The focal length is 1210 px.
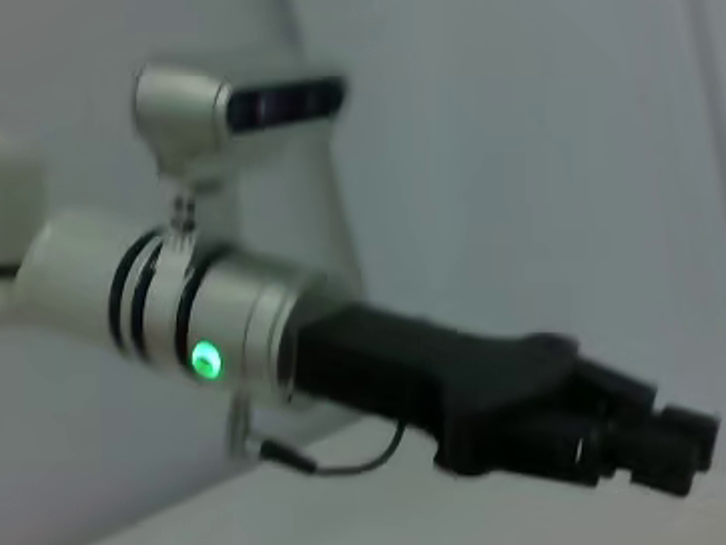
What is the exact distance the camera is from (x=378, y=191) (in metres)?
0.920

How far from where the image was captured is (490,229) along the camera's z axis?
2.722 ft

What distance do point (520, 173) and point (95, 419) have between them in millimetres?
381

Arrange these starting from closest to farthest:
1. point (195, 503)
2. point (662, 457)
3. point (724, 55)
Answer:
point (662, 457), point (724, 55), point (195, 503)

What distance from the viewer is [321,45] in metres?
0.927

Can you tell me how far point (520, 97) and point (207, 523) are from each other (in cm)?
34.7

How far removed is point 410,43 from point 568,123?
0.494 ft

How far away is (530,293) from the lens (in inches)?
32.06

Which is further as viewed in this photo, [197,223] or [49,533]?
[49,533]

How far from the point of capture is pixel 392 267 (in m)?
0.933

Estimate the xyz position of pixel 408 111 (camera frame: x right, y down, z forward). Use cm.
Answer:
(3.2, -11.4, 86.5)

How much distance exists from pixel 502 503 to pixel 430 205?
237 mm

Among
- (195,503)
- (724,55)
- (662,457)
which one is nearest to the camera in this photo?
(662,457)

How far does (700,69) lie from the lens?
2.170 ft

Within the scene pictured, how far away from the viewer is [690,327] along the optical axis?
0.713 m

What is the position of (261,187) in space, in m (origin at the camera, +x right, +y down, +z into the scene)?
(-0.080, -0.067, 0.955)

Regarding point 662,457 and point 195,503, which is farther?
point 195,503

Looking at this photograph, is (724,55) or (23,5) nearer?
(724,55)

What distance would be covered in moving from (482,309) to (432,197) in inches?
3.45

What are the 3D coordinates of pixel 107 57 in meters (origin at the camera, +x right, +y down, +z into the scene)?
(-0.202, -0.171, 0.956)

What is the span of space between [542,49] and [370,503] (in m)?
0.303

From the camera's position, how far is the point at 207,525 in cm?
80.4

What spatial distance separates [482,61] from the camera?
2.596ft
